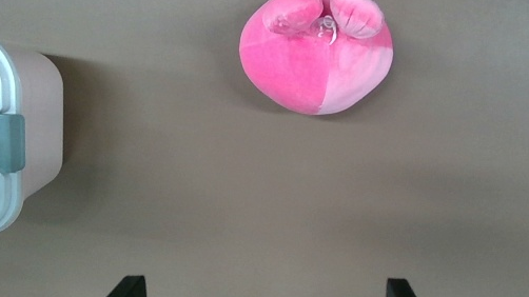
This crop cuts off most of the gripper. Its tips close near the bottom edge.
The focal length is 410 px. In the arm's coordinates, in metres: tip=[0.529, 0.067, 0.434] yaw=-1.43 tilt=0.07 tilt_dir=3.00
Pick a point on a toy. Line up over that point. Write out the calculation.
Toy: pixel (317, 46)
Spot straight below the gripper: (293, 125)
Offset right in the image ≈ 0.029 m
Offset up in the image ≈ 0.106 m
Image right, in the arm's axes = (cos(yaw), sin(yaw)) = (cos(-1.43), sin(-1.43)) = (0.140, -0.990)
Image up, in the arm's axes = (-sin(yaw), cos(yaw)) = (0.990, 0.140)
Move = offset right × image right + offset up × image up = 0.029 × (0.140, -0.990) + 0.106 × (0.990, 0.140) = (0.109, -0.014) m
New position = tip + move = (0.529, 0.067) + (0.109, -0.014) = (0.638, 0.053) m
Length of the move = √(0.109² + (-0.014)²) = 0.110 m
Already lined up (within 0.02 m)? 0.110 ≥ 0.02, so no
